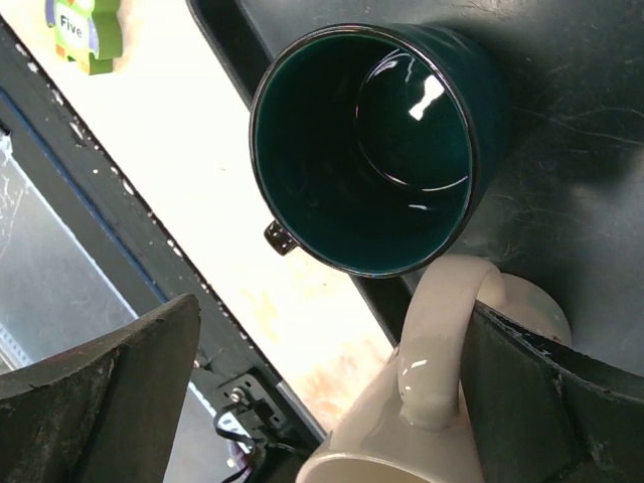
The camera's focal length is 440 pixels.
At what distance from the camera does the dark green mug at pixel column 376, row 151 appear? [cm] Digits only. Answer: 22.9
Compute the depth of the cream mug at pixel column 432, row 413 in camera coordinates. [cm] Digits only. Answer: 12.6
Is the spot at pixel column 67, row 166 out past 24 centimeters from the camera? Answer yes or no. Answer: Yes
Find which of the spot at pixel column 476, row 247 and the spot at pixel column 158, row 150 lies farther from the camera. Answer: spot at pixel column 158, row 150
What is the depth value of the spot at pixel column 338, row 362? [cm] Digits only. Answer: 32.9
